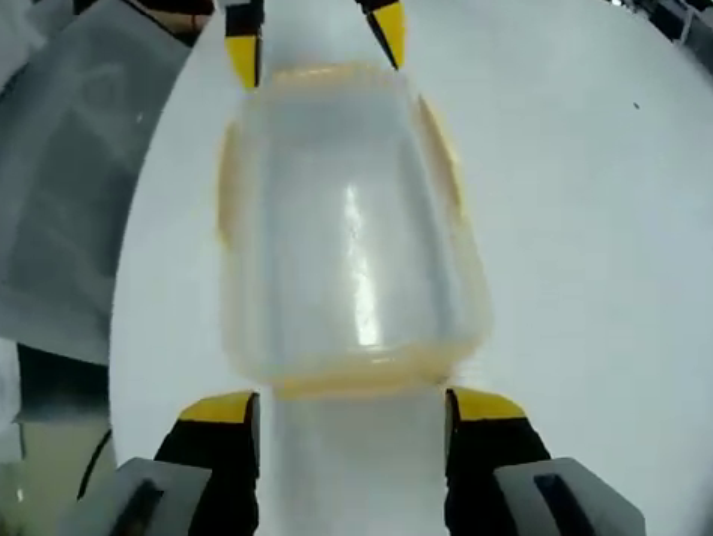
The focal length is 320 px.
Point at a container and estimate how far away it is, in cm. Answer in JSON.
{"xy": [345, 240], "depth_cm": 19.1}
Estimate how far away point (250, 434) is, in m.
0.075
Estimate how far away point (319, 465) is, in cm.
15.1
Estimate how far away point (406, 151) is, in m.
0.219
